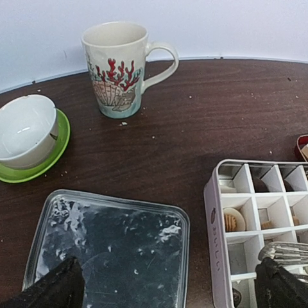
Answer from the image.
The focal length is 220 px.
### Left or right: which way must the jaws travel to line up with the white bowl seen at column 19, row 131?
left

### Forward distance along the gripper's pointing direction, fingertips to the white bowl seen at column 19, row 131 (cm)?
20.9

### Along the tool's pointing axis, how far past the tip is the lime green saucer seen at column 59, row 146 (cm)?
20.5

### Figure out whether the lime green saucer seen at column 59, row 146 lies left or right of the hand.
left

